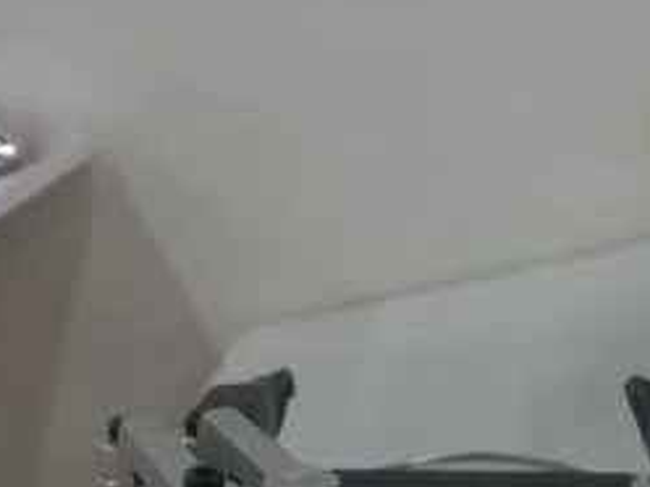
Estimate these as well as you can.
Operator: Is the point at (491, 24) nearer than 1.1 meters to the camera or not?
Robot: Yes.
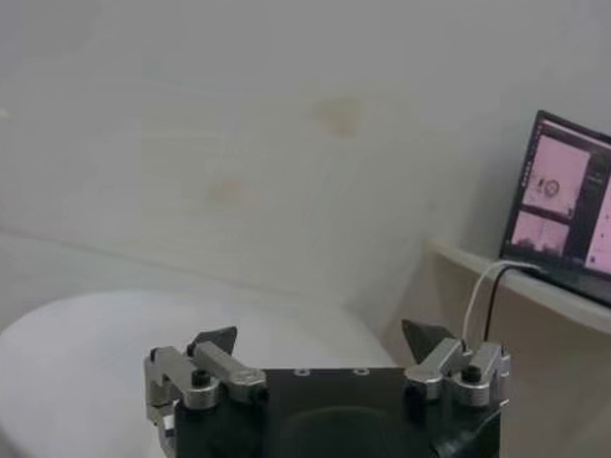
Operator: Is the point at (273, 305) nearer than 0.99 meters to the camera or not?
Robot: Yes.
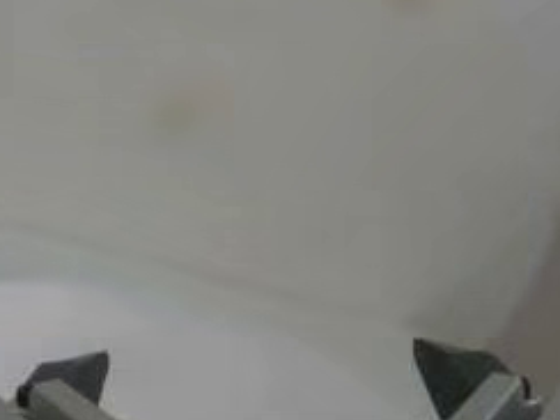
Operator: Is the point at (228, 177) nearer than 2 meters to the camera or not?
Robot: Yes.
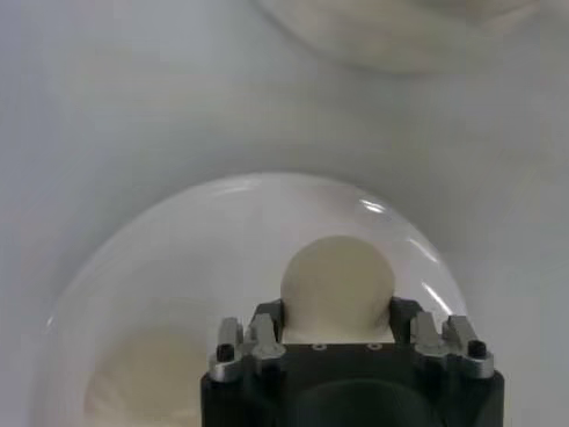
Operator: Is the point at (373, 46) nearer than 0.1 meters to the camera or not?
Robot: No.
